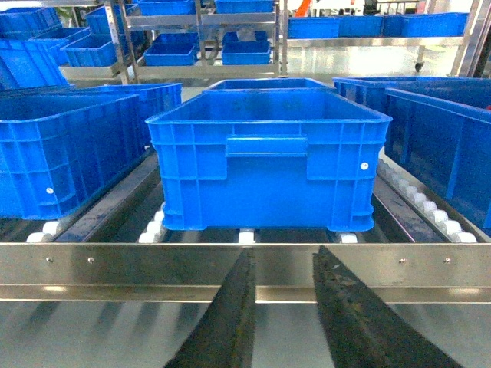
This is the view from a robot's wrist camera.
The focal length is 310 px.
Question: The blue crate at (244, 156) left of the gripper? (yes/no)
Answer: yes

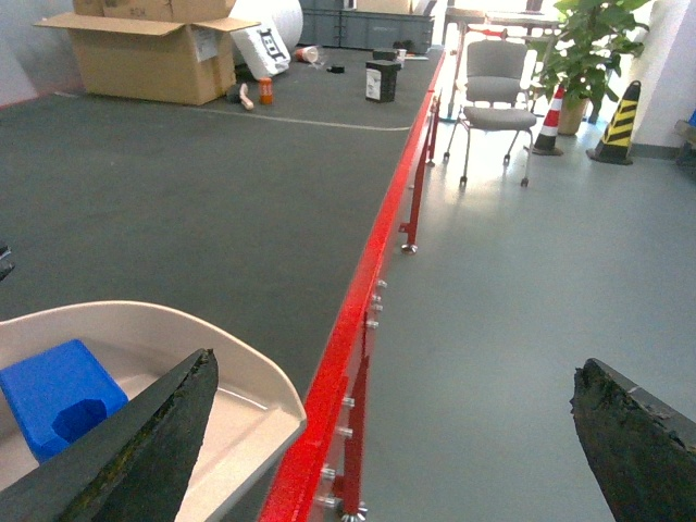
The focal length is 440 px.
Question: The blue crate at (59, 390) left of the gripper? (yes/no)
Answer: yes

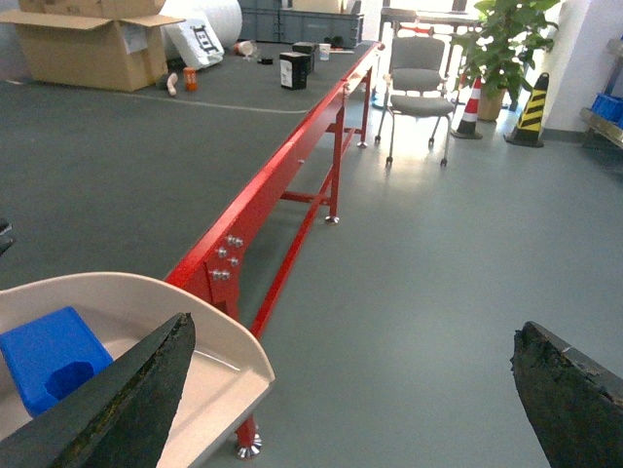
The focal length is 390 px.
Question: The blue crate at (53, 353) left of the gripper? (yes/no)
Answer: yes

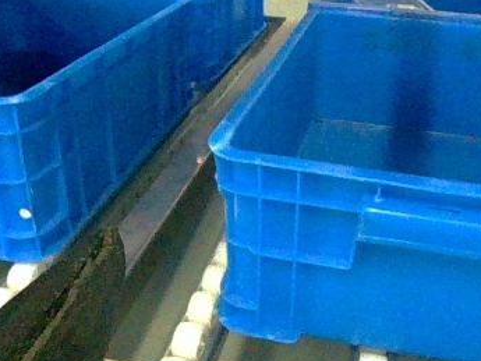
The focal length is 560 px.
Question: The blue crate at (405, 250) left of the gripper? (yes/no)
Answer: no

